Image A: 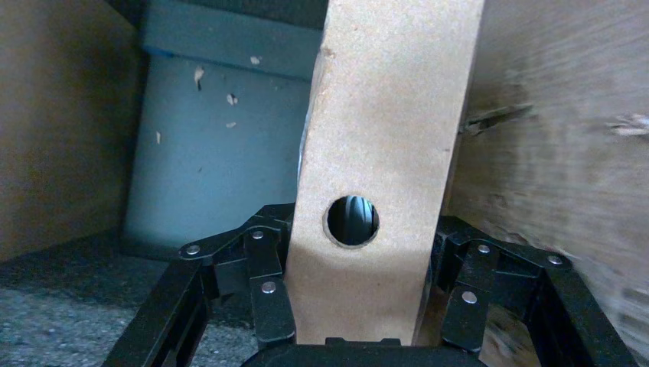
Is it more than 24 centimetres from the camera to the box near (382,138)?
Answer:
nope
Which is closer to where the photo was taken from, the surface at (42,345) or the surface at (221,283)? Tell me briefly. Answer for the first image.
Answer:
The surface at (221,283), by the look of it.
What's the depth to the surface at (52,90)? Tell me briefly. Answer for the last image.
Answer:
Depth: 23.9 centimetres.
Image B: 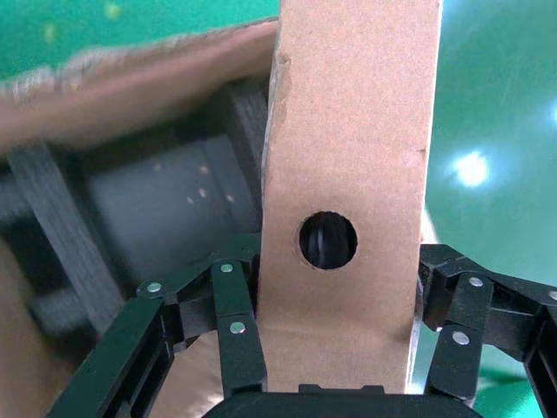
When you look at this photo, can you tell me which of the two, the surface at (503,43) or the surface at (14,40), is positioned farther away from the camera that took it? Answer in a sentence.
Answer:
The surface at (503,43) is more distant.
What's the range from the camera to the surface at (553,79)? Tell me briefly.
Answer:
57.1 centimetres or so.
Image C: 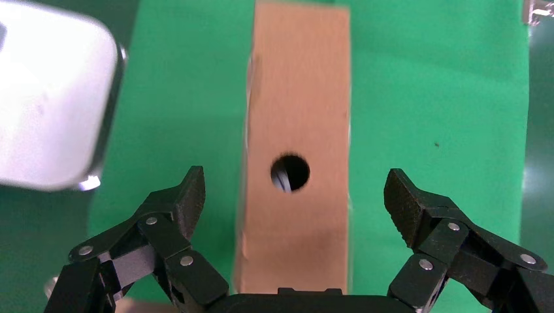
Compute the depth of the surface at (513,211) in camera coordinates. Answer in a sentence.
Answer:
The depth is 38.8 centimetres.
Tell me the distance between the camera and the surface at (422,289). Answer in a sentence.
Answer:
It's about 7.5 centimetres away.
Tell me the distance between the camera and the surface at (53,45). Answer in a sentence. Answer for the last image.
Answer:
It's 36.5 centimetres away.
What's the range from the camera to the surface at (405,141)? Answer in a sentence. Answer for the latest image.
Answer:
It's roughly 38.7 centimetres from the lens.
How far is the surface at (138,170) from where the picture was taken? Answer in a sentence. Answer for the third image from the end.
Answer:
It's about 30.1 centimetres away.
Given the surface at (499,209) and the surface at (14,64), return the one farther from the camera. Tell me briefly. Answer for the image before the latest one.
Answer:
The surface at (499,209).
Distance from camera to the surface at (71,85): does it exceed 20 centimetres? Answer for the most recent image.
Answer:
yep
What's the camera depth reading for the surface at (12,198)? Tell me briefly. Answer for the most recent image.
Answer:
About 35.5 centimetres.
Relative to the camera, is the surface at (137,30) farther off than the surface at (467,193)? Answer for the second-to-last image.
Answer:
nope
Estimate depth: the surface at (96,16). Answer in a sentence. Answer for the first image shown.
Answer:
It's 25.6 centimetres away.
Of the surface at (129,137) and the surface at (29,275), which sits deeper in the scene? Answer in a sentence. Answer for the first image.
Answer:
The surface at (129,137), it's more distant.
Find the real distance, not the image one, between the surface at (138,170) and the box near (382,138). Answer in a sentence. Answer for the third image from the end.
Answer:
It's about 26.8 centimetres.
